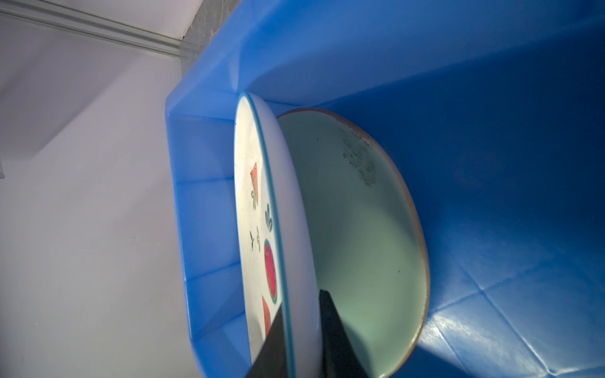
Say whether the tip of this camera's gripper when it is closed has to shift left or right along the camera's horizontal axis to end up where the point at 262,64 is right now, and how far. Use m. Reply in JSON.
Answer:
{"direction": "left", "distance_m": 0.019}

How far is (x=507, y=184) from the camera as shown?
0.097m

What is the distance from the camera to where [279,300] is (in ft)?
0.211

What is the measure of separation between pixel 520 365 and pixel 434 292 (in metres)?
0.041

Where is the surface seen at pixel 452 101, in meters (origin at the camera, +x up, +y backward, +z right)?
(0.038, -0.108, 0.074)

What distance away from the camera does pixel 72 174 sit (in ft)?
1.478

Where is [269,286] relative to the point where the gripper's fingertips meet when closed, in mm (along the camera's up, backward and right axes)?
(-12, -42, -22)

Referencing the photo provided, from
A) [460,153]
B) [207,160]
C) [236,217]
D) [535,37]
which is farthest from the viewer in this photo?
[236,217]

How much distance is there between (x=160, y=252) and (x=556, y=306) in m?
0.679

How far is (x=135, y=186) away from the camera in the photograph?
0.516 metres

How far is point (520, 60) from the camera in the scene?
0.290 feet

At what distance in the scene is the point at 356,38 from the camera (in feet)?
0.265

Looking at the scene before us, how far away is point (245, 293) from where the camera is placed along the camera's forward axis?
8.39 inches

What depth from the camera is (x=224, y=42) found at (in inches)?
3.52

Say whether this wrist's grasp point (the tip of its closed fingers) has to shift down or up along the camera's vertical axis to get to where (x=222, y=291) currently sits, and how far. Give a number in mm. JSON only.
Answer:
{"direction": "down", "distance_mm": 64}

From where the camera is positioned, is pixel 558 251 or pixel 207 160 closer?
pixel 558 251

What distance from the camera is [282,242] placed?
0.065m

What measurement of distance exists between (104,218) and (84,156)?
0.434ft

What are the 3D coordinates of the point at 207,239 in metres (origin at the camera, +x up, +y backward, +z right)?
(-0.057, -0.226, -0.105)

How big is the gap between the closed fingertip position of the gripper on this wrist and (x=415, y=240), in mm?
69

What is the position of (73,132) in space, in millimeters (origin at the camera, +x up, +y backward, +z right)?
(97, -450, -492)

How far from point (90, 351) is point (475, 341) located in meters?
0.741

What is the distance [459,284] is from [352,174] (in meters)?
0.081

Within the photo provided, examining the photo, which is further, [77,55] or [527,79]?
[77,55]

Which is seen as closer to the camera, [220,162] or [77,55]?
[220,162]

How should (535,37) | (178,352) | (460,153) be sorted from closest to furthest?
(535,37)
(460,153)
(178,352)

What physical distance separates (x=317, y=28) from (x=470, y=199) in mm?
104
